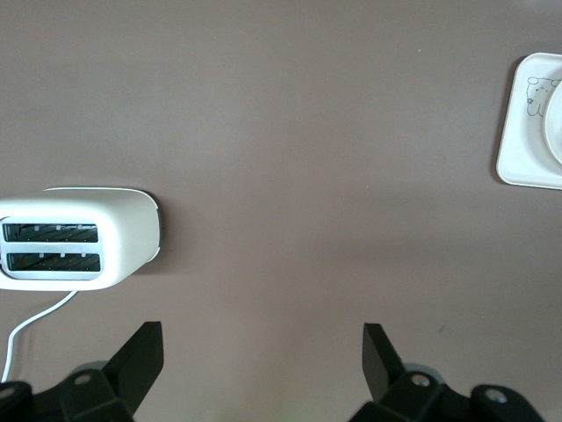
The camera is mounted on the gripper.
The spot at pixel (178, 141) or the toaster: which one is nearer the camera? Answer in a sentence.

Of the spot at pixel (178, 141) and the toaster, the lower depth value goes to the toaster.

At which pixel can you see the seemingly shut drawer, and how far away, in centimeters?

No seemingly shut drawer in view, so I can't say.

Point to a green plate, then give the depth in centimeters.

I can't tell, because I don't see any green plate.

